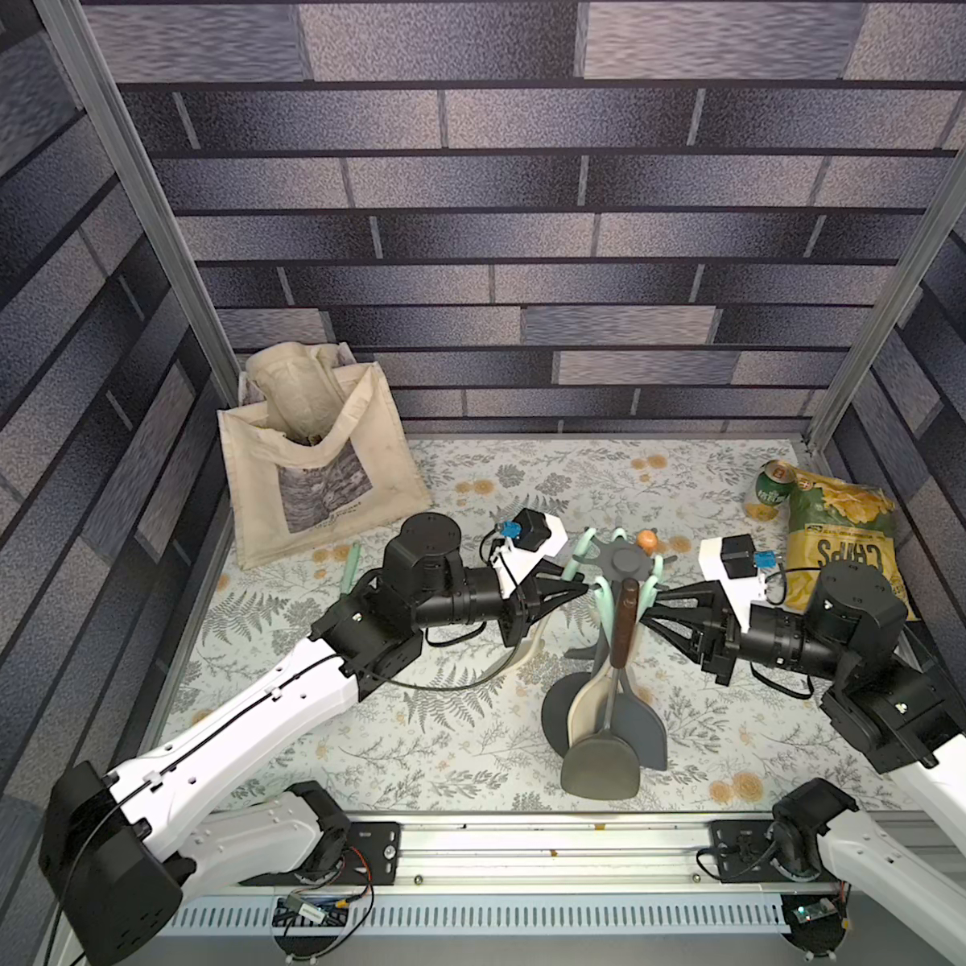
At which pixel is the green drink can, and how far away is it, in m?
(777, 477), 1.022 m
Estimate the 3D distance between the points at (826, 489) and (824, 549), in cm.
10.3
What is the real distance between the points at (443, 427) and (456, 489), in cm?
18.0
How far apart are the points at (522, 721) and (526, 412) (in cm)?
62.8
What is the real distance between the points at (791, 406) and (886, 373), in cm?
19.8
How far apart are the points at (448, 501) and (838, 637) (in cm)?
74.7
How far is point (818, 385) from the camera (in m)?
1.178
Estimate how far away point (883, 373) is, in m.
1.062
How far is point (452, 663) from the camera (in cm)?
92.2
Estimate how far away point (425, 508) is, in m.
1.104
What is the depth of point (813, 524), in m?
0.990
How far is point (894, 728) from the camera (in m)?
0.482
